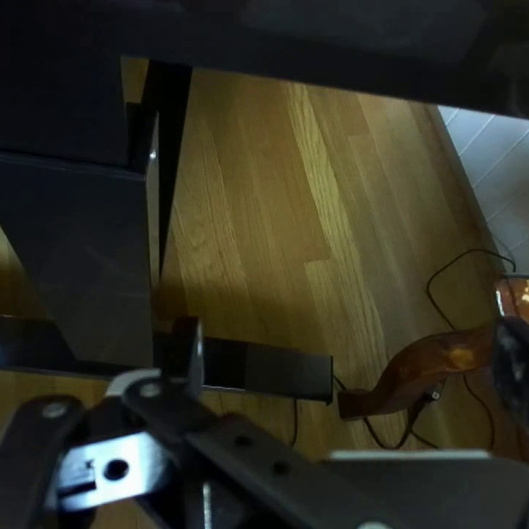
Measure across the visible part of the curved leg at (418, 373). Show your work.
Physical span ~ 6.0 cm
Opposite edges: (405, 347), (428, 391)
Span in the image = sqrt((428 - 405)**2 + (391 - 347)**2) = 50 px
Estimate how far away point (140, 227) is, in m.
0.361
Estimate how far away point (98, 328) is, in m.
0.569
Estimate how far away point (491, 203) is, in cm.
107.1
